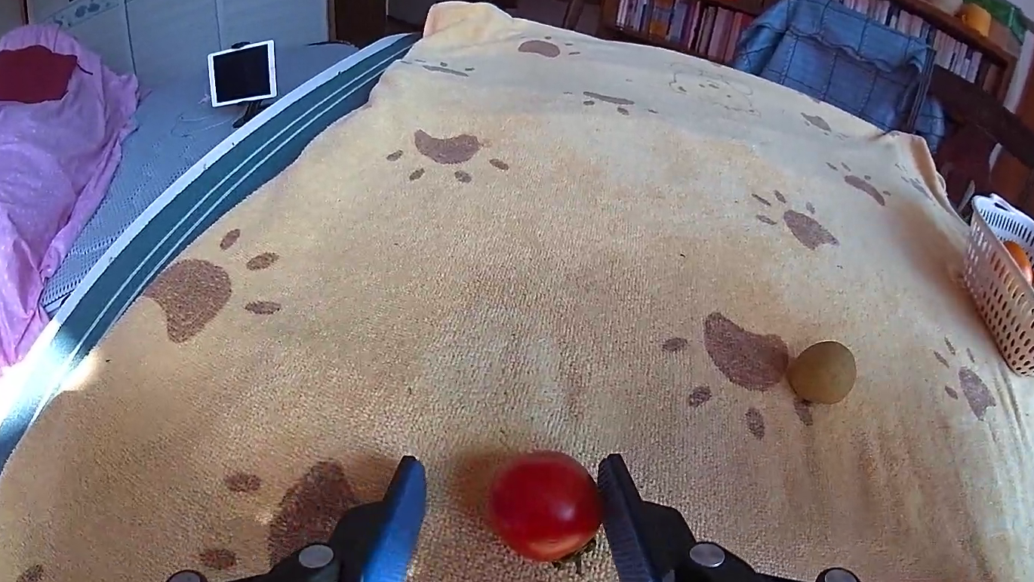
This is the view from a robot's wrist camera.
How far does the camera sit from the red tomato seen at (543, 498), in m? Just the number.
0.106
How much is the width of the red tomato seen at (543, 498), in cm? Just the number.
2.7
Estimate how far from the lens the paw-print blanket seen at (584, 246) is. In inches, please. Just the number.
8.3
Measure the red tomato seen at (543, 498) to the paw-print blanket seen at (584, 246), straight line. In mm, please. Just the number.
137
